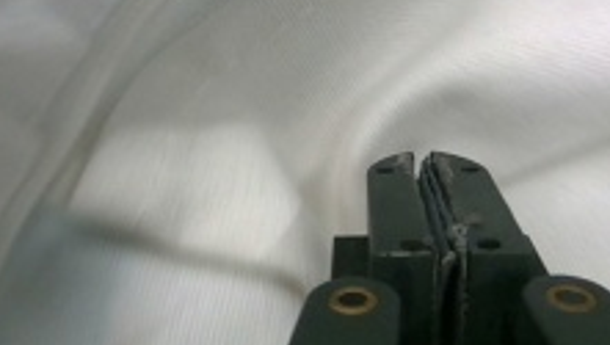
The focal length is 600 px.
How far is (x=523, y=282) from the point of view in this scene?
7.7cm

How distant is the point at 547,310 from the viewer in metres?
0.067

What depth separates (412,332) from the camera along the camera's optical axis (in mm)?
82

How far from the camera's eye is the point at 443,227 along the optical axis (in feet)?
0.292

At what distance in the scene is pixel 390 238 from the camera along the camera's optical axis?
8.3cm

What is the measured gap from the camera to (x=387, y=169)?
110 mm

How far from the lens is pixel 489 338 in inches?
3.06

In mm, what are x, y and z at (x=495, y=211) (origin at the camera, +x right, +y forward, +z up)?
(29, 88, -6)

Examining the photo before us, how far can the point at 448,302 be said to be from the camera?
84 mm

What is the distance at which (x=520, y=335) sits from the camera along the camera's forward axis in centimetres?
7.0

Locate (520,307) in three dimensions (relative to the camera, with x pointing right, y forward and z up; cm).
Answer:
(2.6, 7.0, -1.6)
